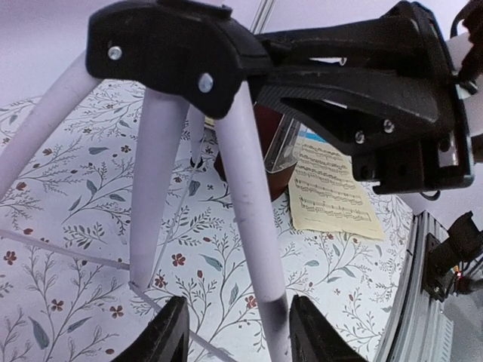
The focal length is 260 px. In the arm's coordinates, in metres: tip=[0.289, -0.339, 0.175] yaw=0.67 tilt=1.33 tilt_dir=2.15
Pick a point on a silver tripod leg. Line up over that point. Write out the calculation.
Silver tripod leg: at (237, 133)
Going straight down, the gripper lands at: (177, 360)
Offset right in the image ≈ -0.020 m (measured in the arm's xy plane; from this camera angle, the point appears right of the landing spot)
Offset up in the image ≈ 0.035 m
Image right, in the arm's axes = (cos(yaw), sin(yaw)) = (cos(0.67), sin(0.67)) = (0.784, 0.621)
Image up, in the arm's axes = (-sin(yaw), cos(yaw)) = (-0.621, 0.784)
Move = offset right · image right + offset up · image up = -0.020 · (0.784, 0.621) + 0.035 · (-0.621, 0.784) = (-0.037, 0.015) m
New position = tip + move = (0.289, -0.339) + (-0.037, 0.015) = (0.252, -0.324) m
Distance to move = √((-0.037)² + 0.015²) = 0.040 m
Lined up to begin with (within 0.02 m)? 0.040 ≥ 0.02, so no
